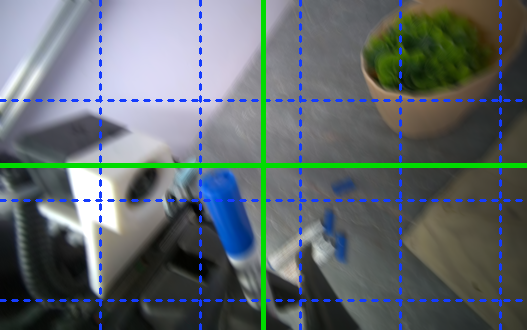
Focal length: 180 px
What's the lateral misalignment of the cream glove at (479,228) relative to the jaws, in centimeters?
25.0cm to the right or so.
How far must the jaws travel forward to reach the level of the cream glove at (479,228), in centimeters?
About 9.3cm along the axis.
